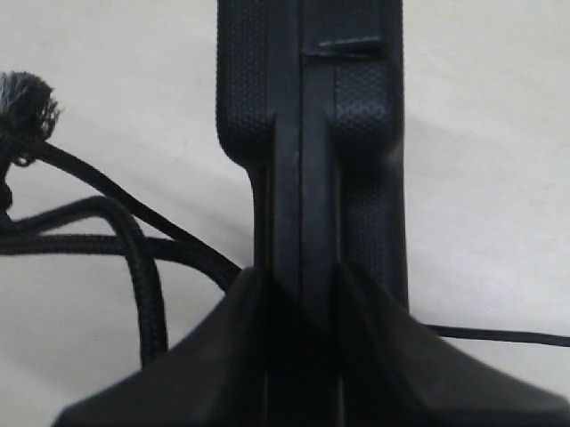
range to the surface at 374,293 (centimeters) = 10
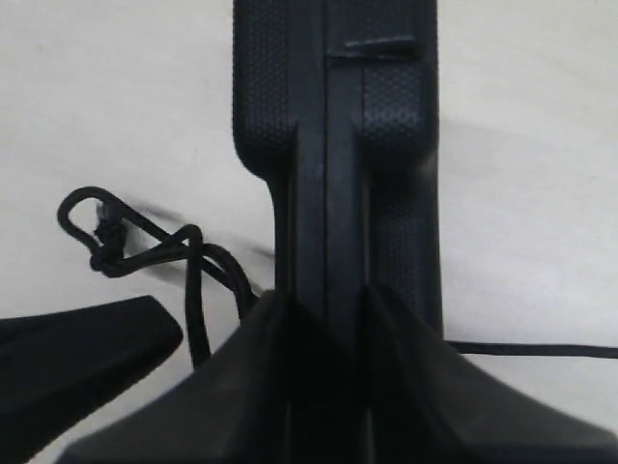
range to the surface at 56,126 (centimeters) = 37
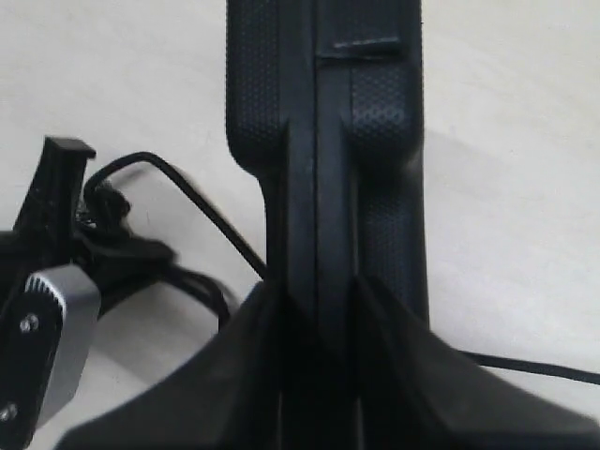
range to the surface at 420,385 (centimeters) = 7
